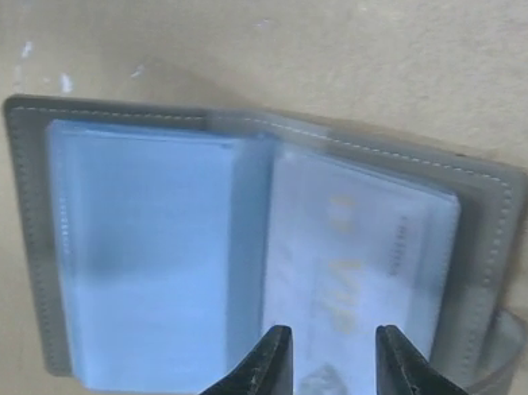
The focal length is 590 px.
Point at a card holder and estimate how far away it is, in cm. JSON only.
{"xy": [449, 196], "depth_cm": 15.3}
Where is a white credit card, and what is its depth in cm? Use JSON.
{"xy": [362, 223], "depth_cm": 16.8}
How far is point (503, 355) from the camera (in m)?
0.177
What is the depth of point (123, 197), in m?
0.175
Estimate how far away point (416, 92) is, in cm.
16.0
